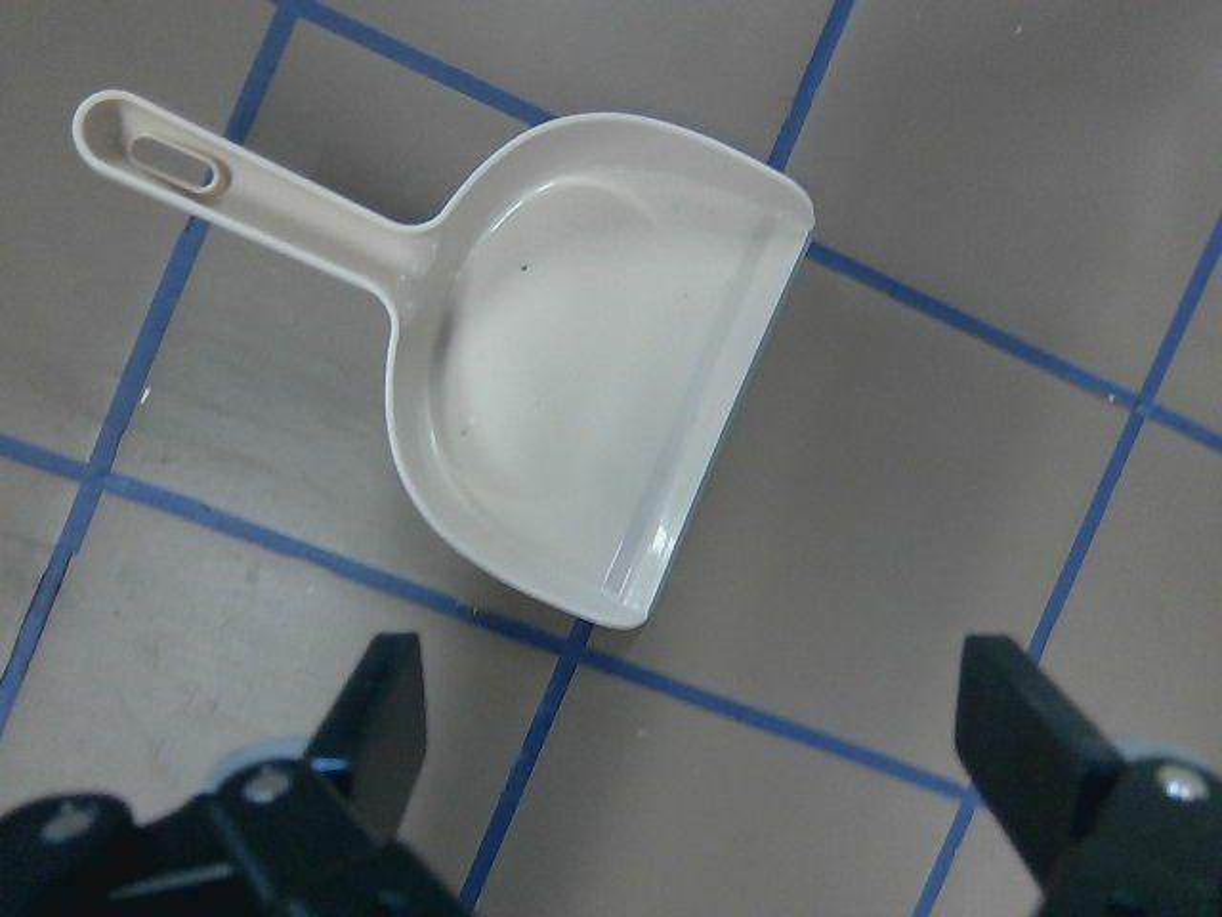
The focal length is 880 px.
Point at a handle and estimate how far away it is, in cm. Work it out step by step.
Location: (146, 148)
Edges: (232, 231), (265, 160)
Size in the image = √((265 - 232)² + (231 - 160)²) = 78 px
Physical size ≈ 3.3 cm
Distance from the camera = focal length · physical size / size in the image = 880 · 3.3 / 78 = 37.2 cm
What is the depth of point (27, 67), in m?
0.393
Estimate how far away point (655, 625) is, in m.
0.442
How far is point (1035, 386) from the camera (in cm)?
48.3
